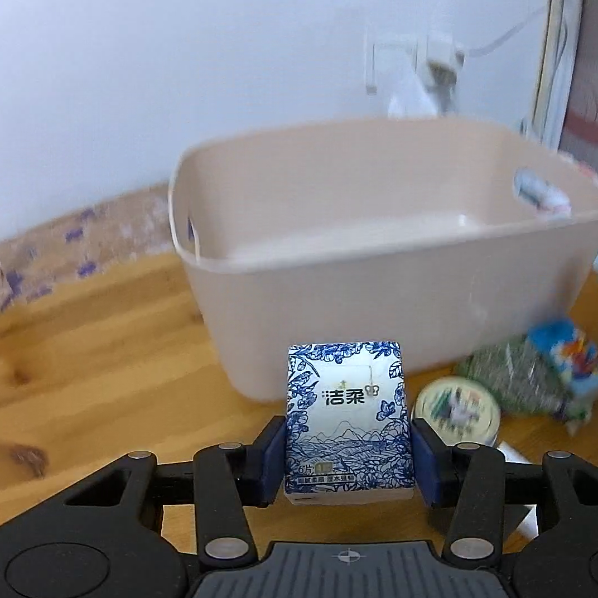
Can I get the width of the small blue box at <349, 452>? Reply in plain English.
Around 4.3 cm across.
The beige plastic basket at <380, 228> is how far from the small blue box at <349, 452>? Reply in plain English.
I get 31.5 cm.
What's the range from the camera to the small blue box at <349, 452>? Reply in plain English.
Depth: 13.7 cm.
